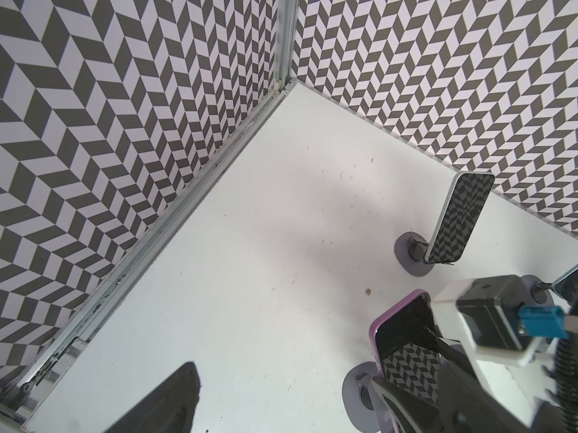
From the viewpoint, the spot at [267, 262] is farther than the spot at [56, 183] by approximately 10.7 cm.
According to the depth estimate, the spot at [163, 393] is 7.5 cm from the camera.
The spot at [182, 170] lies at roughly 48.8 cm from the camera.
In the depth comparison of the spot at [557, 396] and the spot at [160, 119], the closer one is the spot at [557, 396].
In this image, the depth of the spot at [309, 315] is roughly 37.3 cm.
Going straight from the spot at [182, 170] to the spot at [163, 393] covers 46.0 cm.
